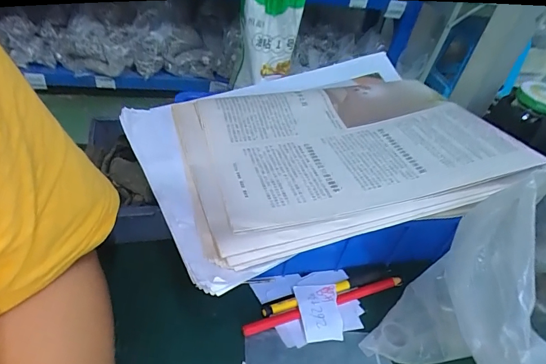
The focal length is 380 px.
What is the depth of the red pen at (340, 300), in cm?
34.8
